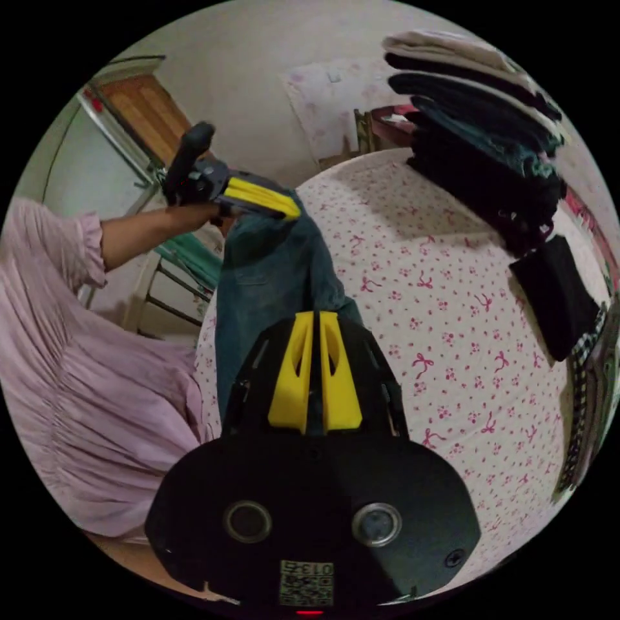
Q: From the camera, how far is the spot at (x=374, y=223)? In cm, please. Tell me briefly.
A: The distance between the lens and the spot at (x=374, y=223) is 40.5 cm.
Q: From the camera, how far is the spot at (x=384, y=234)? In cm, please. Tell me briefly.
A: The distance between the lens and the spot at (x=384, y=234) is 38.3 cm.
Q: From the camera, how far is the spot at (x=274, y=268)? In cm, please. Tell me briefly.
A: The distance between the lens and the spot at (x=274, y=268) is 40.8 cm.
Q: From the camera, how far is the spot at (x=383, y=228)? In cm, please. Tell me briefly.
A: The distance between the lens and the spot at (x=383, y=228) is 39.1 cm.
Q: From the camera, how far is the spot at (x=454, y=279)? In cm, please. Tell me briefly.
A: The distance between the lens and the spot at (x=454, y=279) is 29.5 cm.
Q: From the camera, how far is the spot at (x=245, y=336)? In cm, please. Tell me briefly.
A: The distance between the lens and the spot at (x=245, y=336) is 36.7 cm.
